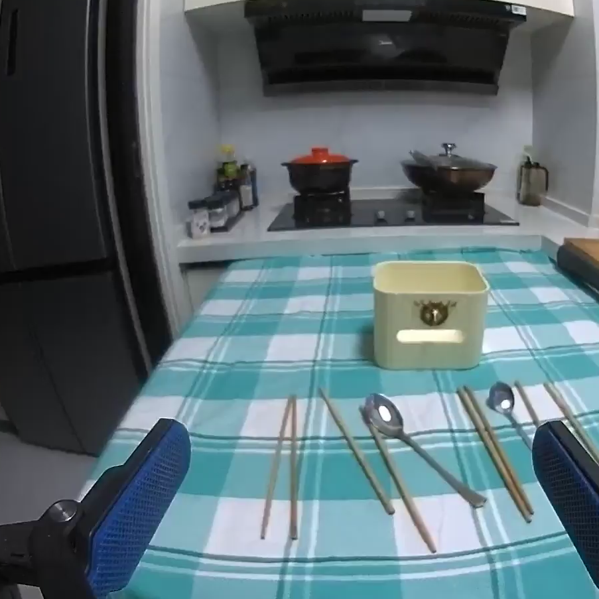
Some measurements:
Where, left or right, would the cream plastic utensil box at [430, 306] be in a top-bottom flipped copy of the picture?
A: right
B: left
A: right
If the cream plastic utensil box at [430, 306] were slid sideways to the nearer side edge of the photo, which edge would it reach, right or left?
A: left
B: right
B: right
